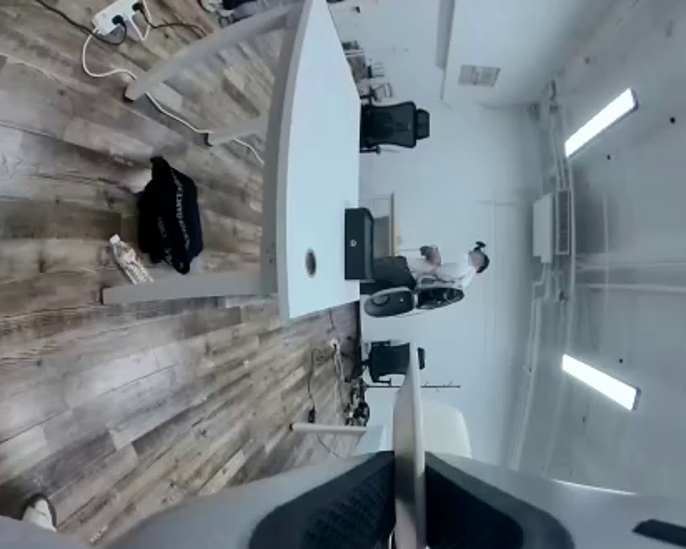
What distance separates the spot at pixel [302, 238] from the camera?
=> 21 in
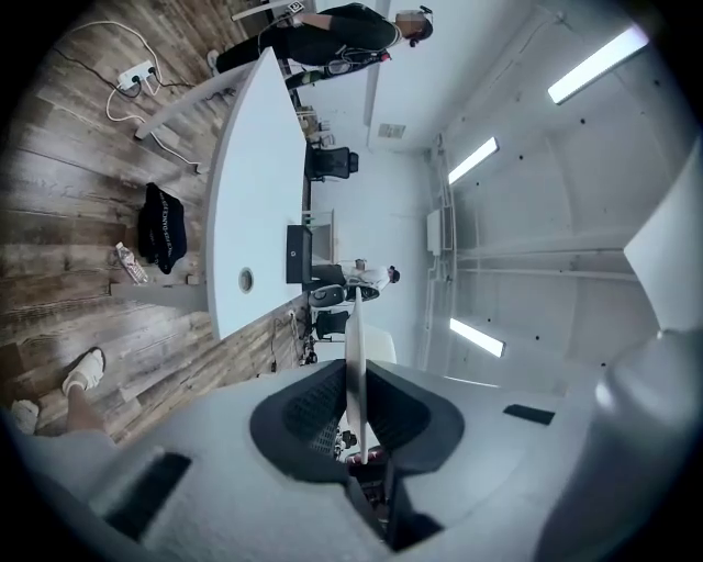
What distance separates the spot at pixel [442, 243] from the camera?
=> 114 in
